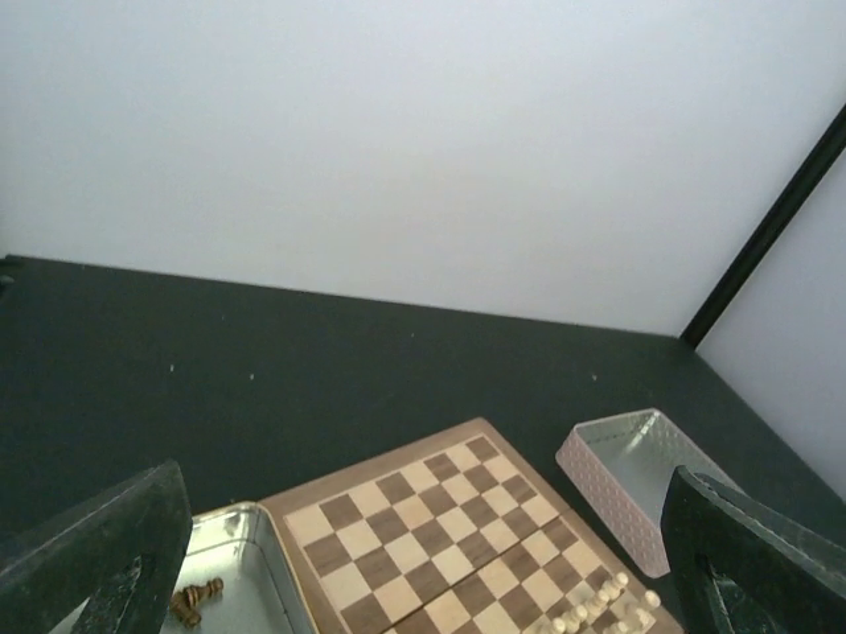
1. Before approaching the board at [438, 527], how far must I move horizontally and vertically to be lined up? Answer in cm.
right by 0.7 centimetres, down by 30.7 centimetres
2. How far is the gold-rimmed tray at [251, 527] laterally from where the fingertips are? Answer in cm.
left by 14.4 centimetres
3. As the gripper's camera sees it, which way, up or down, to aim at the gold-rimmed tray at [251, 527]?
down
4. I need the approach-axis distance from the fingertips to the board at [438, 527]. Answer in cm.
27.6 centimetres
5. Would moving the gripper 50 centimetres in its pointing direction leave it still before the gold-rimmed tray at [251, 527]?
nope
